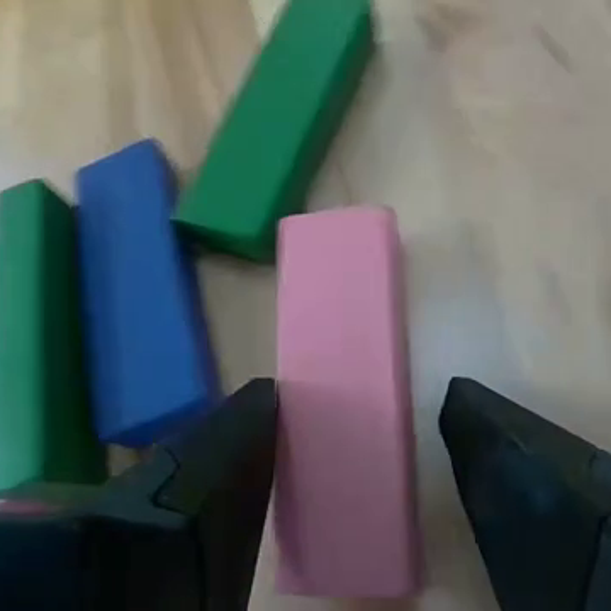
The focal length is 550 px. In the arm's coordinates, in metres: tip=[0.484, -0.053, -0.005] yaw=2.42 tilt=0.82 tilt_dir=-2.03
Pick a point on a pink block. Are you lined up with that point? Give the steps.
Pink block: at (343, 476)
Where the gripper would land if lowered vertically: (370, 406)
Error right in the image ≈ -0.004 m
Error up in the image ≈ -0.015 m
Image right, in the arm's axes = (cos(yaw), sin(yaw)) = (cos(2.42), sin(2.42)) = (-0.751, 0.661)
Image up, in the arm's axes = (-sin(yaw), cos(yaw)) = (-0.661, -0.751)
Move = error right × image right + error up × image up = -0.004 × (-0.751, 0.661) + (-0.015) × (-0.661, -0.751) = (0.013, 0.009) m
New position = tip + move = (0.484, -0.053) + (0.013, 0.009) = (0.497, -0.044) m
Length of the move = √(0.013² + 0.009²) = 0.016 m
Lined up (within 0.02 m)? 0.016 < 0.02, so yes
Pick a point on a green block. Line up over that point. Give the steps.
Green block: at (275, 133)
Where the gripper would land if lowered vertically: (370, 406)
Error right in the image ≈ -0.017 m
Error up in the image ≈ 0.061 m
Image right, in the arm's axes = (cos(yaw), sin(yaw)) = (cos(2.42), sin(2.42)) = (-0.751, 0.661)
Image up, in the arm's axes = (-sin(yaw), cos(yaw)) = (-0.661, -0.751)
Move = error right × image right + error up × image up = -0.017 × (-0.751, 0.661) + 0.061 × (-0.661, -0.751) = (-0.028, -0.057) m
New position = tip + move = (0.484, -0.053) + (-0.028, -0.057) = (0.456, -0.110) m
Length of the move = √((-0.028)² + (-0.057)²) = 0.064 m
Lined up before the move (within 0.02 m)? 0.064 ≥ 0.02, so no
